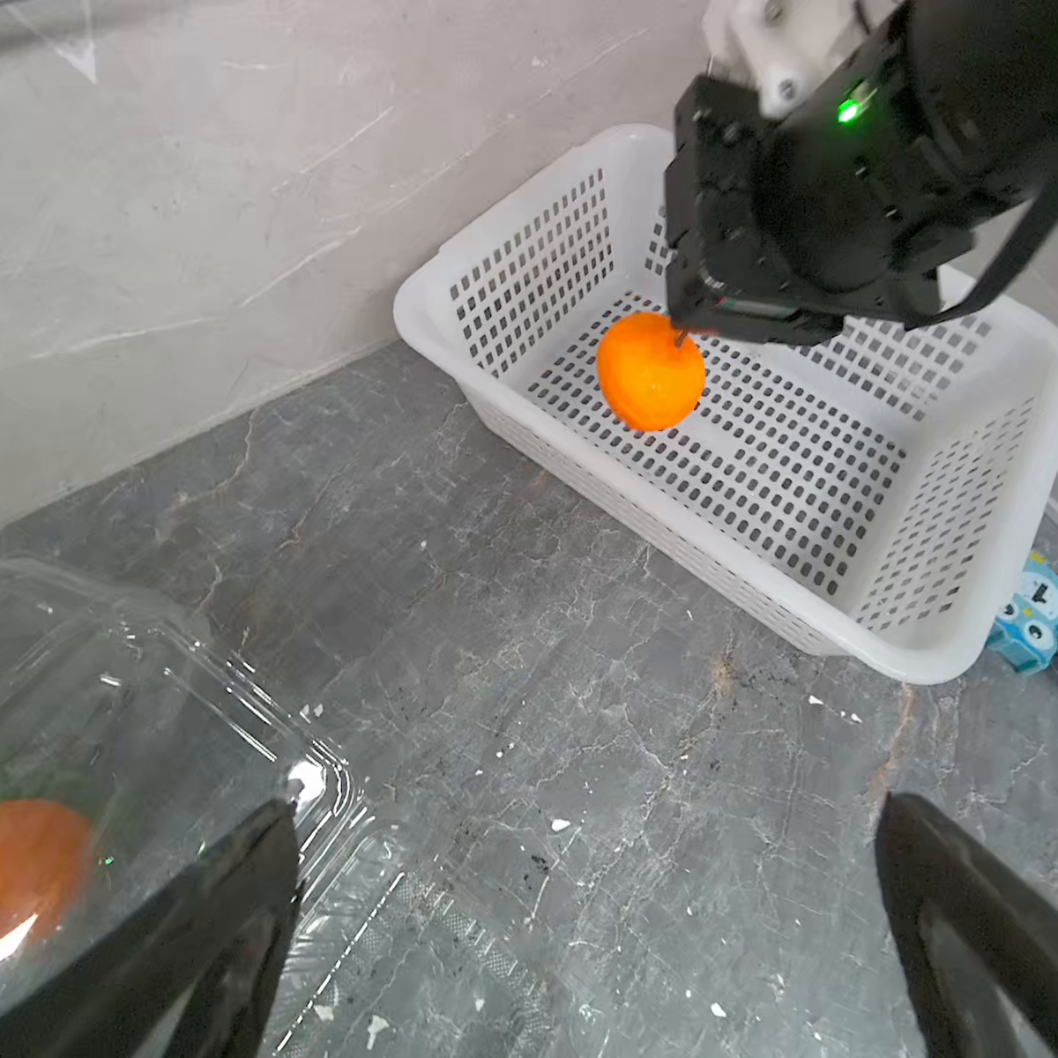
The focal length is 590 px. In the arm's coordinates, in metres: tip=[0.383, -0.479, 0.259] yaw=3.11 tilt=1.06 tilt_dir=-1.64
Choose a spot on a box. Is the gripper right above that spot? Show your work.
Box: at (23, 724)
Spot straight below the gripper: (565, 900)
Offset right in the image ≈ -0.289 m
Offset up in the image ≈ 0.074 m
Image right, in the arm's axes = (cos(yaw), sin(yaw)) = (cos(3.11), sin(3.11)) = (-1.000, 0.032)
Image up, in the arm's axes = (-sin(yaw), cos(yaw)) = (-0.032, -1.000)
Move = offset right * image right + offset up * image up = -0.289 * (-1.000, 0.032) + 0.074 * (-0.032, -1.000) = (0.287, -0.083) m
Target = tip + move = (0.383, -0.479) + (0.287, -0.083) = (0.670, -0.562) m
Length of the move = sqrt(0.287^2 + (-0.083)^2) = 0.299 m
Lined up (within 0.02 m)? 0.299 >= 0.02, so no
